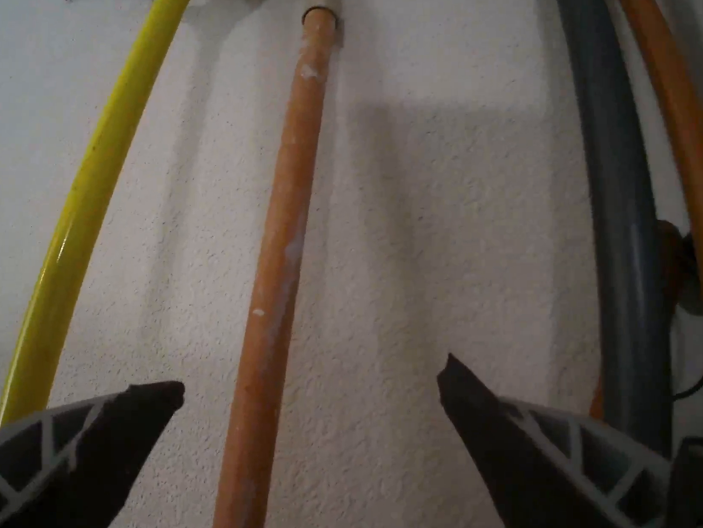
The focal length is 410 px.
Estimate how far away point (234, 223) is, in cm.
31.4
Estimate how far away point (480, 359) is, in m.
0.249
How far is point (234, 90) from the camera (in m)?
0.340
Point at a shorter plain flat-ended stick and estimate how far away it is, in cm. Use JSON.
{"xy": [260, 385], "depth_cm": 19.7}
